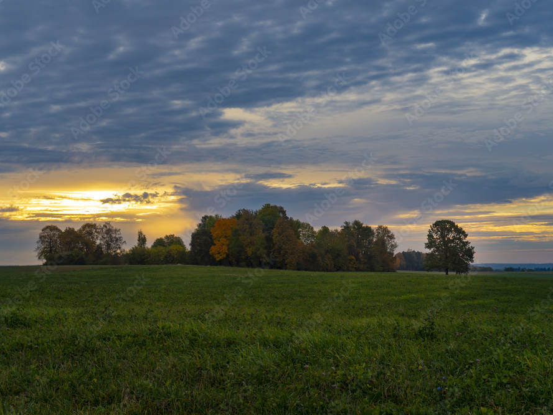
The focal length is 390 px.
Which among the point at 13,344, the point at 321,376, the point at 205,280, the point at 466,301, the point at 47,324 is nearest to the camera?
the point at 321,376

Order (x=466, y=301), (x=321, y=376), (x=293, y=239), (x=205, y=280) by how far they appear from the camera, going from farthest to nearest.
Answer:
(x=293, y=239)
(x=205, y=280)
(x=466, y=301)
(x=321, y=376)

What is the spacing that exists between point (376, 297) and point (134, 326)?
741 inches

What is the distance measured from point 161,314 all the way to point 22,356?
4781 mm

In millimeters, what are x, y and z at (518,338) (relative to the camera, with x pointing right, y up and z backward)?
(4613, -2498, -7460)

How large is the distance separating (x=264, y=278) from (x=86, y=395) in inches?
1348

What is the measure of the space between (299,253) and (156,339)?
222 feet

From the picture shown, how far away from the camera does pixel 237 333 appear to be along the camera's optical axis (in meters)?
8.45

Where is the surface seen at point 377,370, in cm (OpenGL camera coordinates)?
(162, -263, -627)

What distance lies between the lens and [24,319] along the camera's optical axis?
10.5m

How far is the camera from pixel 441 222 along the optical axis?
73.4 metres

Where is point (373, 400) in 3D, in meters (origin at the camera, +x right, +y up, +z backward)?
(1.44, -2.85, -5.74)

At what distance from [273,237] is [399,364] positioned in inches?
2685

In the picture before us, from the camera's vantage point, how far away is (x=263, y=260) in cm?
7646

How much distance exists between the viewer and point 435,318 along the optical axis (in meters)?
9.32

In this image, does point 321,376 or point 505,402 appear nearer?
point 505,402

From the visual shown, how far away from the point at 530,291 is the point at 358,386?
31.2 meters

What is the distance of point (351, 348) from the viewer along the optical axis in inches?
289

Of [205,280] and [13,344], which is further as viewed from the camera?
[205,280]

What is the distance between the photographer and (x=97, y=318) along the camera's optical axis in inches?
426

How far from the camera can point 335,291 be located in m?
28.8

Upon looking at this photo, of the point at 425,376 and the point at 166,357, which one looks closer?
the point at 425,376

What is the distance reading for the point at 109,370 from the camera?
7131 mm
